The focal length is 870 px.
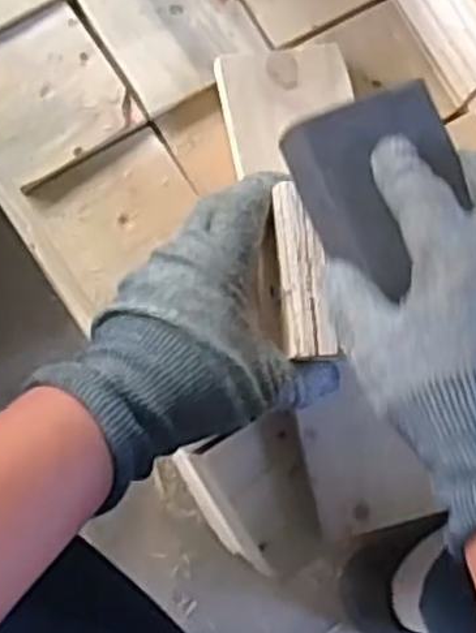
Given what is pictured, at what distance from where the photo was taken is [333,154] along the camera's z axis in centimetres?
41.4

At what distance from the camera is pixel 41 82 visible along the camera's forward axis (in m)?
0.540

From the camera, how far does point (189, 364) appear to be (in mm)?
420

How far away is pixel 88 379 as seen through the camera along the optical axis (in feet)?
1.310

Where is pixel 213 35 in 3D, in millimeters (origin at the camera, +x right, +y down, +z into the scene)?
(-15, -179, 555)

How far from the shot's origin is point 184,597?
0.809 meters

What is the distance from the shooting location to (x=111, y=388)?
400 mm

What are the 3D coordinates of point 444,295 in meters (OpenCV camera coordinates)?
(0.086, -0.009, 0.355)

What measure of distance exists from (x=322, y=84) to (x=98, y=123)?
0.466 ft

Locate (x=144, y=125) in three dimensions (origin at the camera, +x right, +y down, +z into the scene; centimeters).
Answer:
(-5.8, -12.0, 54.9)

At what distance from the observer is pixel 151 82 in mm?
550

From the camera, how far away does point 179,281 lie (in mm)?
433

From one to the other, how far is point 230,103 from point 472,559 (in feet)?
1.035

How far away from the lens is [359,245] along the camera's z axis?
411 mm

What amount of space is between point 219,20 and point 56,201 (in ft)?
0.513

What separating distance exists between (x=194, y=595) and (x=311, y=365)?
0.429 m
